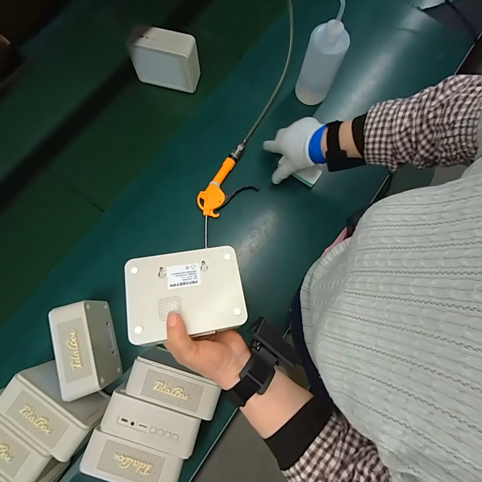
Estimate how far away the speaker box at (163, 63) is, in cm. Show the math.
Opposite edges: (127, 48), (200, 65)
Physical size ≈ 16.4 cm
Size in pixels = √((200 - 127)² + (65 - 48)²) = 75 px
Focal length ≈ 270 px
Depth = focal length × physical size / size in pixels = 270 × 16.4 / 75 = 59.0 cm
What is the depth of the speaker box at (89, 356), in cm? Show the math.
Opposite edges: (76, 302), (94, 392)
Physical size ≈ 15.3 cm
Size in pixels = √((94 - 76)² + (392 - 302)²) = 92 px
Depth = focal length × physical size / size in pixels = 270 × 15.3 / 92 = 44.9 cm
